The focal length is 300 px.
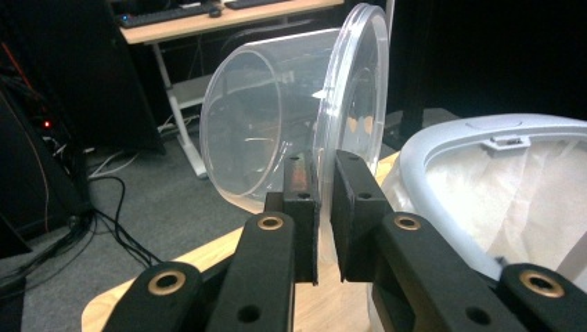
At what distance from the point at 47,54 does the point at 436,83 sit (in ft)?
6.34

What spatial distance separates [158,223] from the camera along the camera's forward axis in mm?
1337

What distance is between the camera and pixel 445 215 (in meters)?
0.17

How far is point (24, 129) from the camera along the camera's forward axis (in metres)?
0.99

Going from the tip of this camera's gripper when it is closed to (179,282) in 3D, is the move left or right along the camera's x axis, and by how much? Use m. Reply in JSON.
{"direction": "left", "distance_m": 0.032}

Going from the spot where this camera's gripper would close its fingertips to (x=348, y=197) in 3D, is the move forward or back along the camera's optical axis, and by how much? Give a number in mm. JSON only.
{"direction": "back", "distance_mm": 32}

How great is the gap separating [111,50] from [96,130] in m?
0.53

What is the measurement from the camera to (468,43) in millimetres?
1470

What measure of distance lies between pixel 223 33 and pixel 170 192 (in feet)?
3.12

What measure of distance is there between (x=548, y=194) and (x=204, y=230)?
1.21 meters

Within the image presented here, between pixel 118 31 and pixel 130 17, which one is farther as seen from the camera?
pixel 130 17

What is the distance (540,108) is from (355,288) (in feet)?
4.62

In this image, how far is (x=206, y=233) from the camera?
1.27 m

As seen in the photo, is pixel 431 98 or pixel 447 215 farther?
pixel 431 98

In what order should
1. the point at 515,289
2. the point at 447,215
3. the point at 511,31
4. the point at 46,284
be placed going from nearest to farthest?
the point at 515,289
the point at 447,215
the point at 46,284
the point at 511,31

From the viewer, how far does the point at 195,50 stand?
175.3cm

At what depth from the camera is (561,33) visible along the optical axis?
3.750 ft

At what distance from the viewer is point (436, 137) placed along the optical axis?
228 mm

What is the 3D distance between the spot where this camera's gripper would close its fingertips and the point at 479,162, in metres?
0.19

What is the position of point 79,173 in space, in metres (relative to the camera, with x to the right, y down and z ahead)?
(-1.079, 0.040, 1.511)

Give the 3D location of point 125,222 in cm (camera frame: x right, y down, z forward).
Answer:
(-75.8, 25.6, 135.5)

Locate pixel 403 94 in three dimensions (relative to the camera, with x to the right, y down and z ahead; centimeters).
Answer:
(59.4, -37.9, 159.5)

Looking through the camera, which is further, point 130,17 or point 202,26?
point 130,17

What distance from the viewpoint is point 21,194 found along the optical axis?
1089mm

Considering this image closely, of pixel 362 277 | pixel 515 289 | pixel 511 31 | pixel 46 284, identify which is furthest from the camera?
pixel 511 31

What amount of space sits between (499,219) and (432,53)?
135.4cm

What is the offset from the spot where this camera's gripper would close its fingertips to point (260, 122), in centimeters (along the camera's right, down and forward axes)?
(-2.8, -3.1, 5.4)
